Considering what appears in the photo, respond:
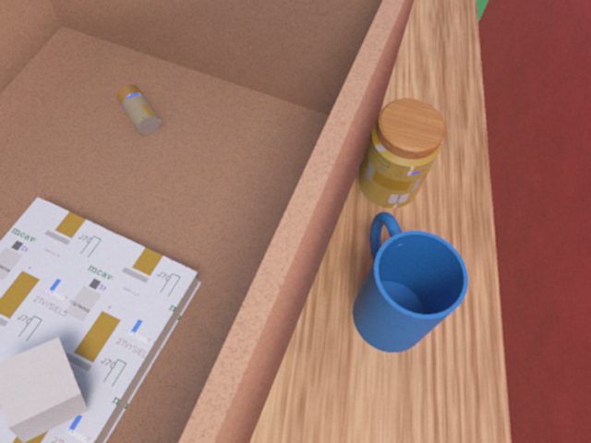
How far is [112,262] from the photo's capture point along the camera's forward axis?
415mm

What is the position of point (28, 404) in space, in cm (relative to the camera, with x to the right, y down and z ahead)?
(-17.2, 11.8, 31.4)

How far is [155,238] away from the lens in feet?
1.50

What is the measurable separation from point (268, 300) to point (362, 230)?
0.909ft

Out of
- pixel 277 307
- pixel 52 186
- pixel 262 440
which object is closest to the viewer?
pixel 277 307

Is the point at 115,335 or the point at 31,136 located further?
the point at 31,136

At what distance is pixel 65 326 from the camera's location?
38.8 centimetres

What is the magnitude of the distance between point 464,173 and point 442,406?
237 millimetres

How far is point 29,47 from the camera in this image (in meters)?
0.54

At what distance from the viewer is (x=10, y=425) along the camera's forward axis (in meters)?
0.30

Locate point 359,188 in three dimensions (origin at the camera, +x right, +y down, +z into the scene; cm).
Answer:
(6.5, -3.3, 49.5)

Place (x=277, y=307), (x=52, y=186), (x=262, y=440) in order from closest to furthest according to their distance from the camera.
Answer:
1. (x=277, y=307)
2. (x=262, y=440)
3. (x=52, y=186)

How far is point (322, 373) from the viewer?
16.11 inches

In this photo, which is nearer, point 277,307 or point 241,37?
point 277,307

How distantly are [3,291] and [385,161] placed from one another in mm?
336

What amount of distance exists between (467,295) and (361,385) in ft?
0.43

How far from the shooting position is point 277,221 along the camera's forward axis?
18.49 inches

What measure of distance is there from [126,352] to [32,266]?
113mm

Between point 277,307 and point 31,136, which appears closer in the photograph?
point 277,307

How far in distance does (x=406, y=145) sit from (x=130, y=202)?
0.868 feet

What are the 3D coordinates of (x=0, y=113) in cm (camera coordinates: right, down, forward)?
(-31.1, -11.4, 51.4)

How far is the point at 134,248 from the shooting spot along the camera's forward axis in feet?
1.38

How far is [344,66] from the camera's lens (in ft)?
1.53
